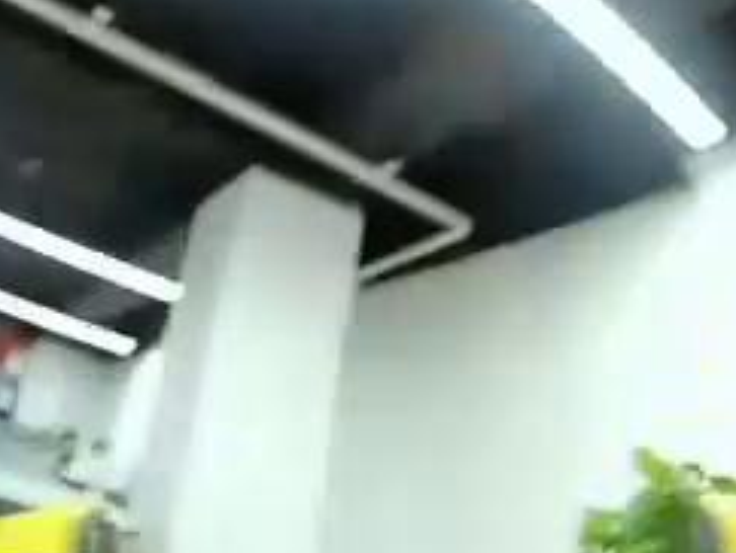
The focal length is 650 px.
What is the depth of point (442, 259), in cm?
388.0
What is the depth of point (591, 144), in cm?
281.3
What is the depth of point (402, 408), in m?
3.554
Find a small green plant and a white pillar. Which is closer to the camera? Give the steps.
Small green plant: at (661, 521), depth: about 90.4 cm
White pillar: at (247, 363), depth: about 274.3 cm
Depths: 90.4 < 274.3
Closer: small green plant
